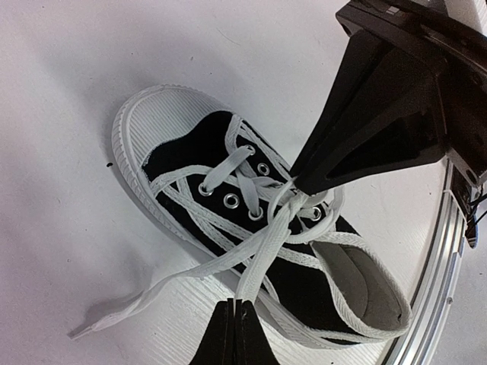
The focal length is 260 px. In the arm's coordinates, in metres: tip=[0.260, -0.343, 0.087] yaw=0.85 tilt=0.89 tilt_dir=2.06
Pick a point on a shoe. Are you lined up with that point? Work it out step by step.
Shoe: at (210, 179)
Going straight down, the gripper lands at: (189, 292)
Offset right in the image ≈ -0.003 m
Offset up in the image ≈ 0.065 m
Image right, in the arm's axes = (cos(yaw), sin(yaw)) = (cos(0.85), sin(0.85)) = (0.660, 0.751)
Image up, in the arm's axes = (-sin(yaw), cos(yaw)) = (-0.751, 0.660)
Move = offset right · image right + offset up · image up = -0.003 · (0.660, 0.751) + 0.065 · (-0.751, 0.660) = (-0.051, 0.041) m
New position = tip + move = (0.260, -0.343) + (-0.051, 0.041) = (0.209, -0.302) m
Distance to move = √((-0.051)² + 0.041²) = 0.065 m
Lined up (within 0.02 m)? 0.065 ≥ 0.02, so no
